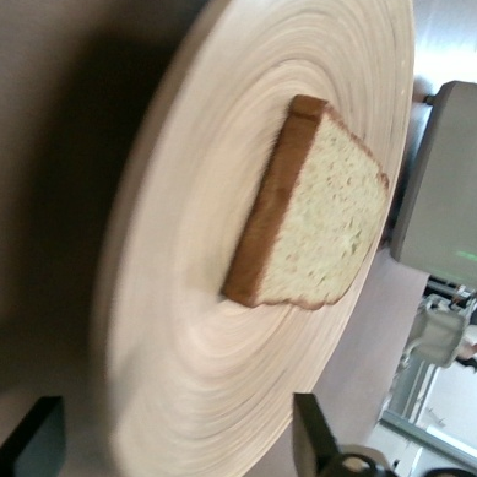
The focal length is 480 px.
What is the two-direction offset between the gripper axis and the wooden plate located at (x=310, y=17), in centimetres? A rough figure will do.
right 6 cm and up 15 cm
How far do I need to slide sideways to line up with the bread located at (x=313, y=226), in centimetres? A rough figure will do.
right 7 cm
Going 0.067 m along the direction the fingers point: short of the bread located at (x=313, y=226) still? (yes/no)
yes
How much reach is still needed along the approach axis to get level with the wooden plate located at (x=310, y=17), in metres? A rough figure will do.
0.06 m
